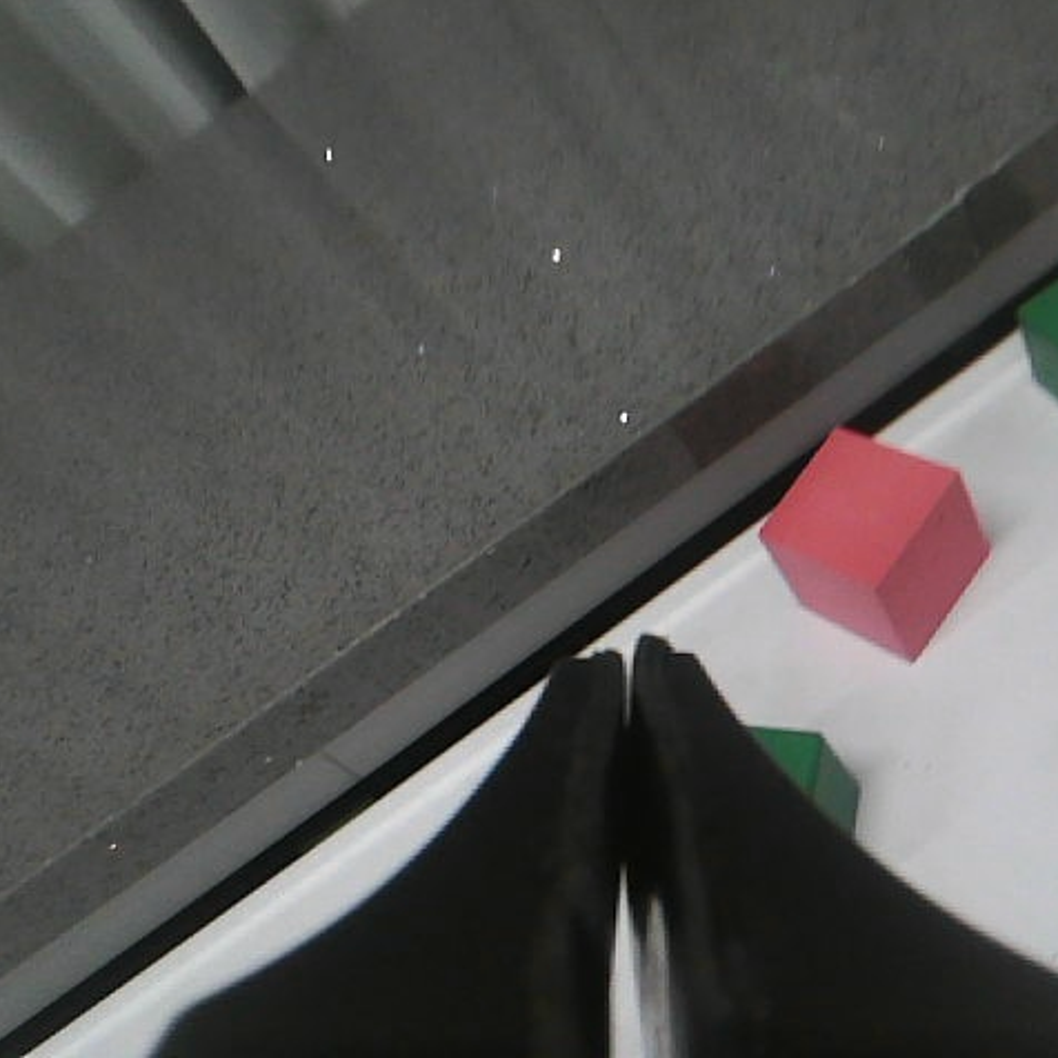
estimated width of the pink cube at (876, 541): 8.1 centimeters
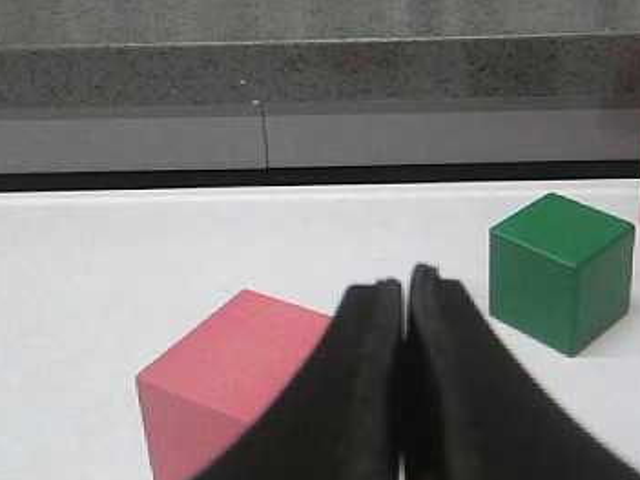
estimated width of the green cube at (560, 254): 7.1 centimeters
